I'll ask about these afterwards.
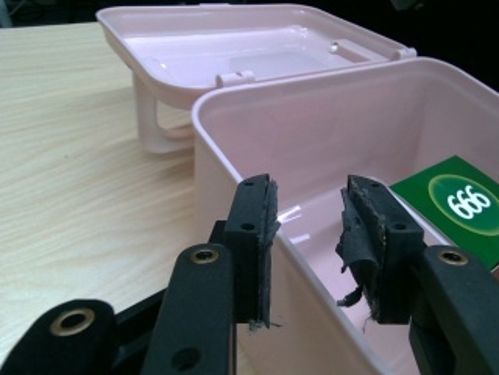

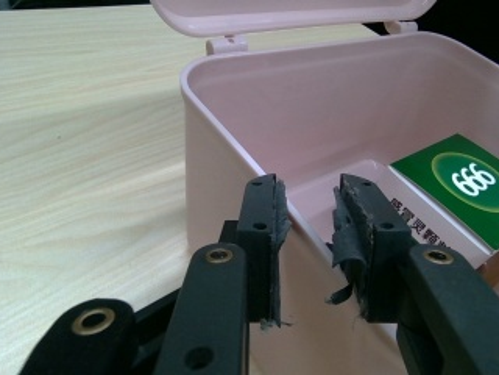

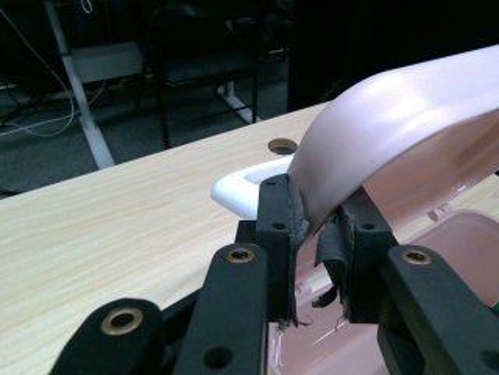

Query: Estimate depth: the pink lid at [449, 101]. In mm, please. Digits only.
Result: 80
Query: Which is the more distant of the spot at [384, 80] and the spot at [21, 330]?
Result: spot at [21, 330]
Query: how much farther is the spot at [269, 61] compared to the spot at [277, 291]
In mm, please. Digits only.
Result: 2391
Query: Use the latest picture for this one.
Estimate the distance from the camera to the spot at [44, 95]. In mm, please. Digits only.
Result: 1888
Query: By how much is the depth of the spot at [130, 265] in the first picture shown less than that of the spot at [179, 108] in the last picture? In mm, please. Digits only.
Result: 1691
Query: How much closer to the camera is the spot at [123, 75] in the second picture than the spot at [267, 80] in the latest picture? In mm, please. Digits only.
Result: 1860
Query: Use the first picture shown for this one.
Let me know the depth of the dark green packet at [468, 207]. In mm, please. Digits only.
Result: 209
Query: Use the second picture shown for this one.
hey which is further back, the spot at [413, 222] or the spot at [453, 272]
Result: spot at [413, 222]
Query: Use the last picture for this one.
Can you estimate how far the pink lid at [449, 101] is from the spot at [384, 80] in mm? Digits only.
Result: 17
